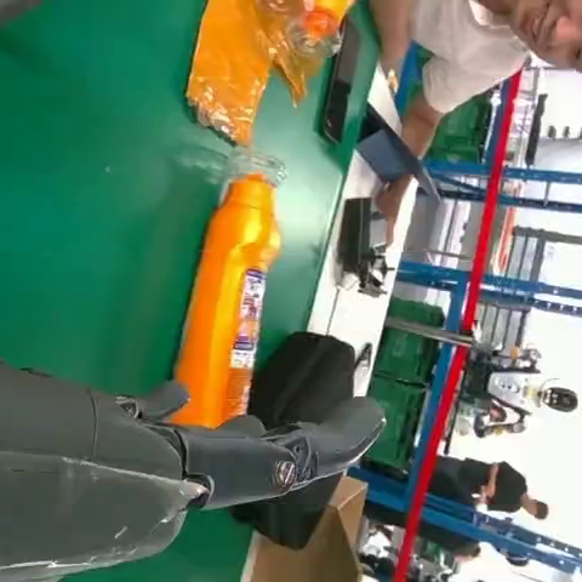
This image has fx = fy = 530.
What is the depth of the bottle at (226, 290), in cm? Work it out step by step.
Real size: about 6.9 cm
Endpoints: (195, 284), (262, 298)
Size in pixels = sqrt((262 - 195)^2 + (298 - 284)^2) = 68 px
Depth = focal length * real size / size in pixels = 530 * 6.9 / 68 = 53.8 cm
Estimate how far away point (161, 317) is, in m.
0.51
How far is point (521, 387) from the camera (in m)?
4.05
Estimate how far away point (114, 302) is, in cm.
45.1
